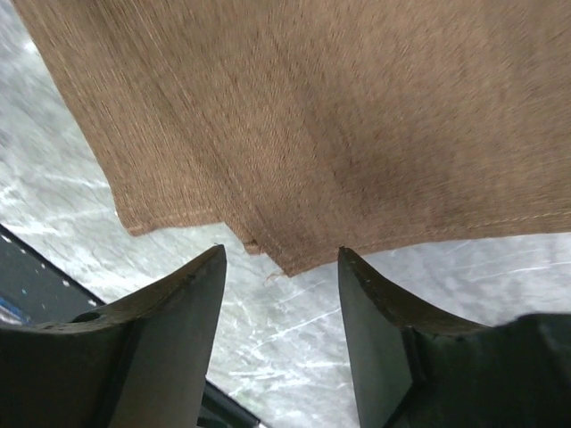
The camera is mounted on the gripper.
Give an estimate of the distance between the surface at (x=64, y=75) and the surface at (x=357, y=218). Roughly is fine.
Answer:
Approximately 13 cm.
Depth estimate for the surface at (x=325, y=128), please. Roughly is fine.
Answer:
Approximately 14 cm.
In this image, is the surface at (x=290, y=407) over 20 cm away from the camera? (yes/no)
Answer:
Yes.
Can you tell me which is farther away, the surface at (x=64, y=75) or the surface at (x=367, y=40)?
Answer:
The surface at (x=64, y=75).
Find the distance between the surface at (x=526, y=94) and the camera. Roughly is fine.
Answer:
Approximately 12 cm.
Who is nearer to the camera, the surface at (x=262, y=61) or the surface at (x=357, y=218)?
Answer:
The surface at (x=262, y=61).
